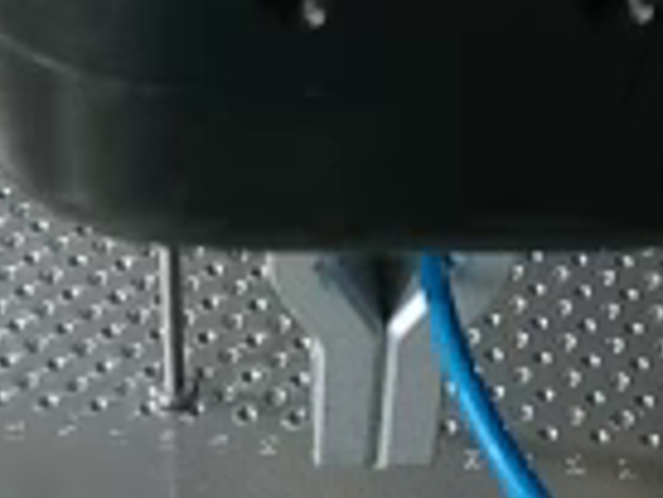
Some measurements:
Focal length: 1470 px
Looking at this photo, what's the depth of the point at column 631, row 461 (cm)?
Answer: 57.8cm
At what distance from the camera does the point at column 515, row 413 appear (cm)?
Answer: 59.3cm
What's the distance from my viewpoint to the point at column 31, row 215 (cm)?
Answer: 65.8cm
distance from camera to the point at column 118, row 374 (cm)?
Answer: 59.2cm
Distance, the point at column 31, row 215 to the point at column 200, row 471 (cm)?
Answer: 16.4cm
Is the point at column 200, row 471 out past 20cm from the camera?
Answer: yes
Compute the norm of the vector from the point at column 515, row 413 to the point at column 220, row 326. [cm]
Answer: 12.8cm
